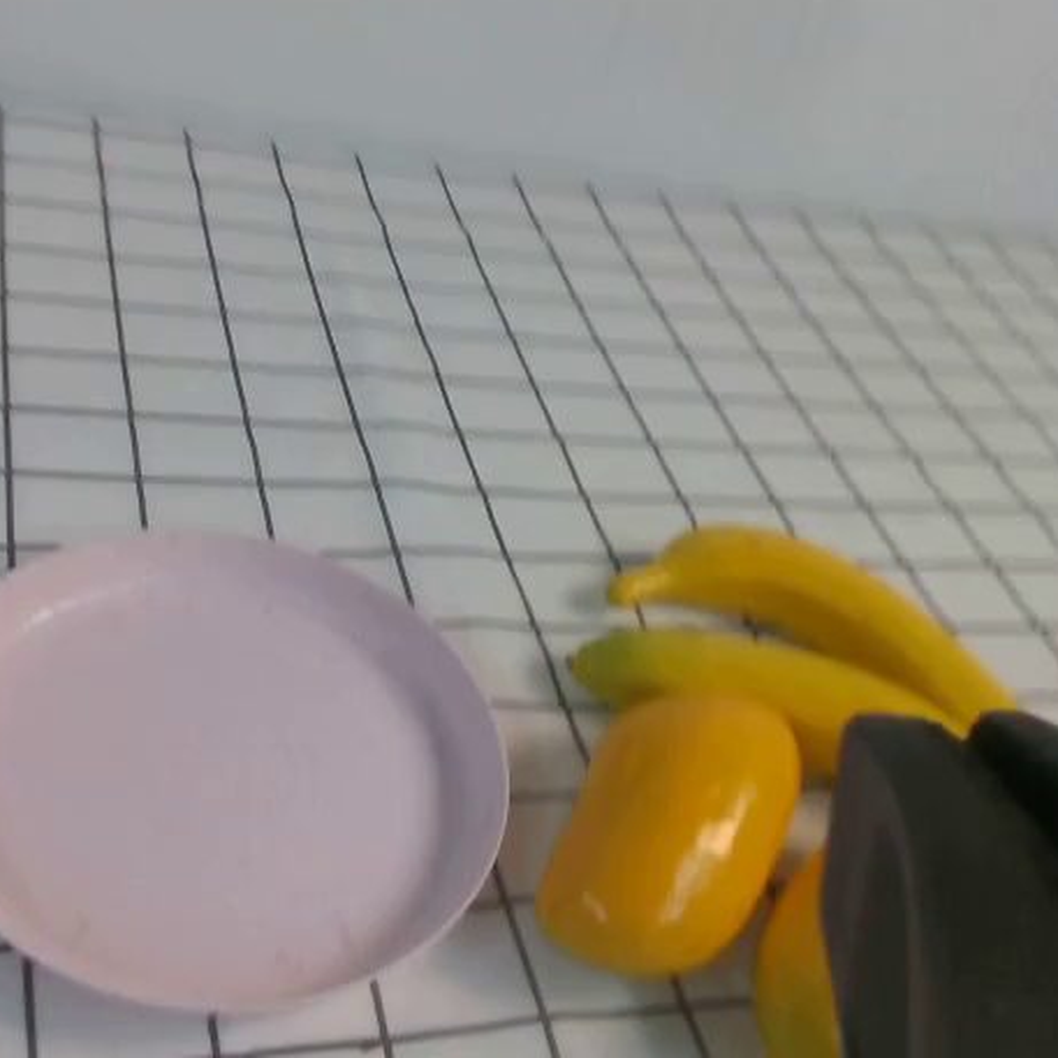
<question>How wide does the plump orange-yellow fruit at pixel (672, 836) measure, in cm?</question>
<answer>around 5.8 centimetres</answer>
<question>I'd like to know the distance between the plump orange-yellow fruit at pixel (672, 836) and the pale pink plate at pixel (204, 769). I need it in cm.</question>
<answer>around 14.7 centimetres</answer>
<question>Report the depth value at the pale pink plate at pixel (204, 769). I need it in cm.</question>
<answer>around 44.3 centimetres</answer>
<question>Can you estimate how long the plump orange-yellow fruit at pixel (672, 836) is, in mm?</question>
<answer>around 91 millimetres</answer>
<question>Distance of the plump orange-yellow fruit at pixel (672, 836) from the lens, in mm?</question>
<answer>around 400 millimetres</answer>
